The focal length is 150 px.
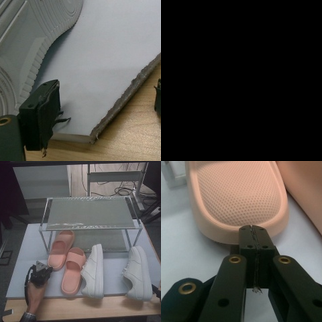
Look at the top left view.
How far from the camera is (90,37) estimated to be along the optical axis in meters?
0.156

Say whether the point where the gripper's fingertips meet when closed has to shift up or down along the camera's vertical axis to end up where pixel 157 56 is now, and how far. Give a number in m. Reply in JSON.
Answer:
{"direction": "up", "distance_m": 0.026}

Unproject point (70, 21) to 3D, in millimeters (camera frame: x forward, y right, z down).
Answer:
(173, -12, -69)

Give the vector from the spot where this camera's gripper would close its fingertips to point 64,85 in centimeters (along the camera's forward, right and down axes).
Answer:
(1.6, -3.4, -0.2)

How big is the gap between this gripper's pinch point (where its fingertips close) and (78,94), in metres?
0.022

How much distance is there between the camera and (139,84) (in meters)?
0.108

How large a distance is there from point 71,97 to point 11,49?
55 millimetres

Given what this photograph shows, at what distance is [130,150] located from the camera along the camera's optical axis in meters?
0.093

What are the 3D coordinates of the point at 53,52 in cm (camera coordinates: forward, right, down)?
(16.5, -2.9, -3.2)

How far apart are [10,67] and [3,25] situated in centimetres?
2.7

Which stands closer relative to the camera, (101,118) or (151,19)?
(101,118)

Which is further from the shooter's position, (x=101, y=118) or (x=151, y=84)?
(x=151, y=84)

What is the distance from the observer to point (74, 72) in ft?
0.431

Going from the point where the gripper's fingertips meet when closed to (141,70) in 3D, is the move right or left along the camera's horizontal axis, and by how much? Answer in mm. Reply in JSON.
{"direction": "right", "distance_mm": 25}

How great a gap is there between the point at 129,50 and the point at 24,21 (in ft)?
0.286

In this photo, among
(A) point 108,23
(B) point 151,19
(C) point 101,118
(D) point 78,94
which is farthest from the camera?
(A) point 108,23

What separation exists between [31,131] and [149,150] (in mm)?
72

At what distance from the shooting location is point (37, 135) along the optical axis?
0.068 m

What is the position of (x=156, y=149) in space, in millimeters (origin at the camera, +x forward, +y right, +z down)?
(88, 48, 44)

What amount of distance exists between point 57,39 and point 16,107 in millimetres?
99

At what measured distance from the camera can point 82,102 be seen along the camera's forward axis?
10.9cm

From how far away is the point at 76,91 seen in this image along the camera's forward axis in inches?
4.63

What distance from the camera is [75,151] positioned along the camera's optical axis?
4.25 inches

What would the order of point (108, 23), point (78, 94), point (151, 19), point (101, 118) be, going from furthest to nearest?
point (108, 23) > point (151, 19) > point (78, 94) > point (101, 118)

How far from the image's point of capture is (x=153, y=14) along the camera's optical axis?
140mm

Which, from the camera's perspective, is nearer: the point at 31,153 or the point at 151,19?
the point at 31,153
